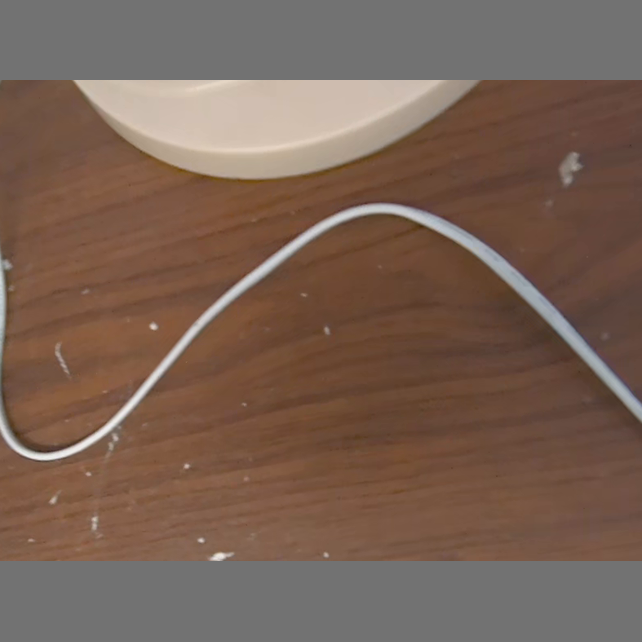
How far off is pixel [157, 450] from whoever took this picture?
Close to 208 mm.

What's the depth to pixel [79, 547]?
The camera is 201 mm from pixel [79, 547].

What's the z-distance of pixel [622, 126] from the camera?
220 mm or so.

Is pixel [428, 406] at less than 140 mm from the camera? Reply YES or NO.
NO

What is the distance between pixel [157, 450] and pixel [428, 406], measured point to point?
My estimate is 101 mm.

